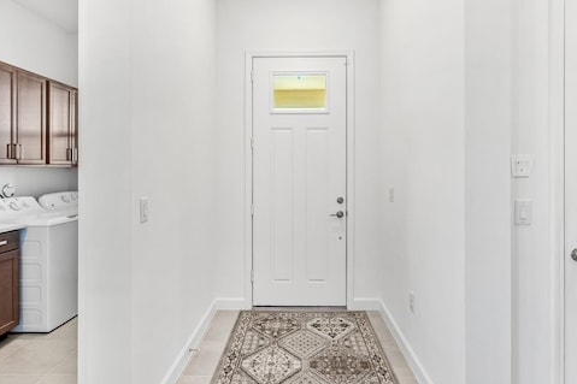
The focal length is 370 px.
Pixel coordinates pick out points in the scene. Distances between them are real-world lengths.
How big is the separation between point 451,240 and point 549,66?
911mm

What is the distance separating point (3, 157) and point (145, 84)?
2.01 m

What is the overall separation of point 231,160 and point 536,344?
258 cm

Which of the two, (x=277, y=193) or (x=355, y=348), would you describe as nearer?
(x=355, y=348)

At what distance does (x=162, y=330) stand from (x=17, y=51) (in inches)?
123

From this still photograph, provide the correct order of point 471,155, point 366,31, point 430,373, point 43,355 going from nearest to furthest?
point 471,155 < point 430,373 < point 43,355 < point 366,31

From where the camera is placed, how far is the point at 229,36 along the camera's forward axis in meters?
3.37

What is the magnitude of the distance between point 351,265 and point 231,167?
141 centimetres

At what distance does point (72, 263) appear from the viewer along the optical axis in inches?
130

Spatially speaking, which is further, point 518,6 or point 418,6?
point 418,6

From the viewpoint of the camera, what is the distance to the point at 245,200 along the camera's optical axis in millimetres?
3465

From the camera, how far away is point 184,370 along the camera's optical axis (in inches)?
96.3

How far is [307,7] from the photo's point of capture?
3.33 metres

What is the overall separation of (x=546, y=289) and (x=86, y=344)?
2.06 meters

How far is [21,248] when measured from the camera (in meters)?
3.04

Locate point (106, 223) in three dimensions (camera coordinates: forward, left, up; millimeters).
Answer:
(1639, 782, -132)

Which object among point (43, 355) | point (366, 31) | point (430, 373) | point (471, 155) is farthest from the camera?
point (366, 31)

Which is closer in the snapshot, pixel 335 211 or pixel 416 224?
pixel 416 224

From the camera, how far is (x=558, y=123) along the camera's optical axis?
5.43 ft

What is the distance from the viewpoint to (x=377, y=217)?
11.2ft

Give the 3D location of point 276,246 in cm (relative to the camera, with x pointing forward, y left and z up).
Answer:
(350, 11, -50)

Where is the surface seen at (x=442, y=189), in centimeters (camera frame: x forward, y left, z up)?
(188, -78, 1)

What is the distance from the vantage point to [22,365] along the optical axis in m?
2.59
